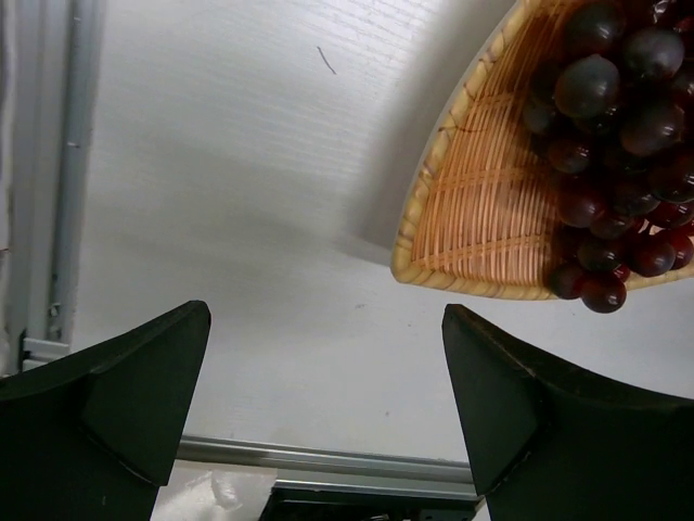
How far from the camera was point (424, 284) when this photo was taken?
0.208 meters

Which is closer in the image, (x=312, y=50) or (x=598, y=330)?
(x=312, y=50)

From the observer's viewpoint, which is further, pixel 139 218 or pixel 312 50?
pixel 139 218

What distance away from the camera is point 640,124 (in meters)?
0.153

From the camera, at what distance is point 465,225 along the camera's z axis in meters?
0.215

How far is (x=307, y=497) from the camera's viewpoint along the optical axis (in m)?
0.350

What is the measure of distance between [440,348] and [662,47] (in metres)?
0.201

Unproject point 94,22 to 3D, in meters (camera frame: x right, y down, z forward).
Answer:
(-0.099, -0.098, 0.171)

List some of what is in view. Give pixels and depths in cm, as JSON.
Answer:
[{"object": "grapes", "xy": [619, 162], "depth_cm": 17.1}]

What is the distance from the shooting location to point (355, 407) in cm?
30.7

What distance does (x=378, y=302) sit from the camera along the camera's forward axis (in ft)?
0.855

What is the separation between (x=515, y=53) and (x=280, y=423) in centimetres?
26.5

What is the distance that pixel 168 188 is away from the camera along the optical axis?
20.6cm

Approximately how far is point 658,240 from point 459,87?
12.7 centimetres

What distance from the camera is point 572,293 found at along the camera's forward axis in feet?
0.761

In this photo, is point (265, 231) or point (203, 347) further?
point (265, 231)

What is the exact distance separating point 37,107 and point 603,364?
398 millimetres

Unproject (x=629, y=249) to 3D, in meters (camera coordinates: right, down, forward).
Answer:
(0.143, -0.008, 0.207)
